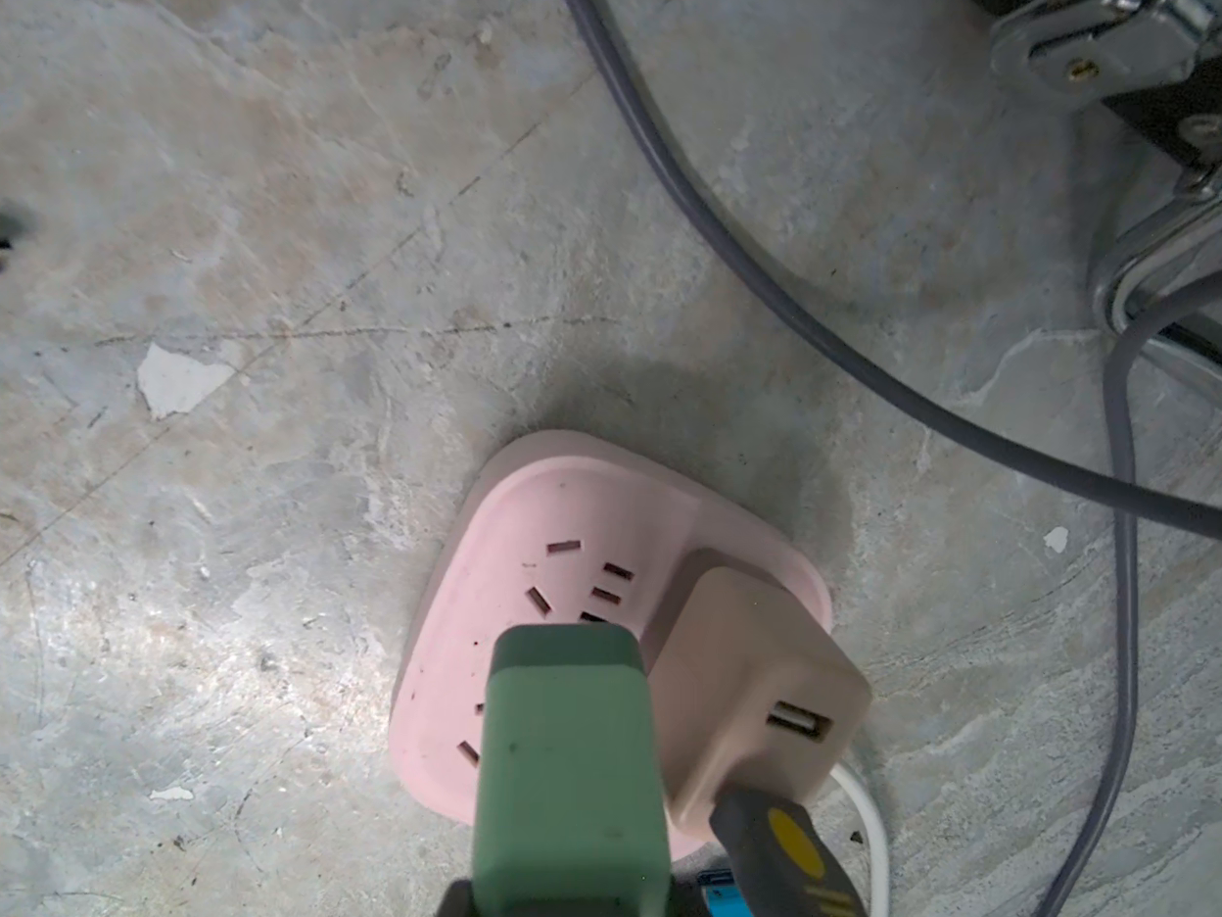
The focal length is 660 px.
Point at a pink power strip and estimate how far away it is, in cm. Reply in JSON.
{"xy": [581, 524], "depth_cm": 14.9}
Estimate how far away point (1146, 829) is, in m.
0.26
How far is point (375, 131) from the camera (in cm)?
14.4
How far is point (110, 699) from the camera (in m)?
0.18
